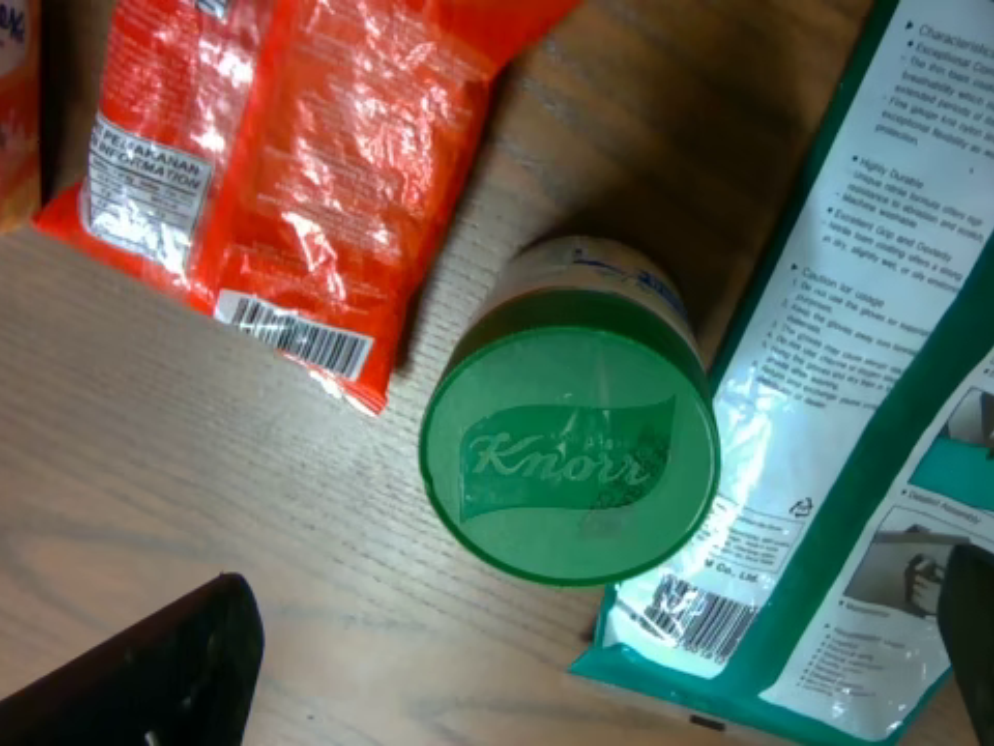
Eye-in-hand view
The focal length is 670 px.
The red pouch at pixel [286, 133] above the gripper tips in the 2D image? Yes.
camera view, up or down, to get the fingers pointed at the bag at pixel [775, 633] Down.
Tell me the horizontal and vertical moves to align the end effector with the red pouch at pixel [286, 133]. Left 7.5 cm, up 5.5 cm.
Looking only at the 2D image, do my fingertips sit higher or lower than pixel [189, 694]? Higher.
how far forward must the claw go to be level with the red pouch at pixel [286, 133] ~10.4 cm.
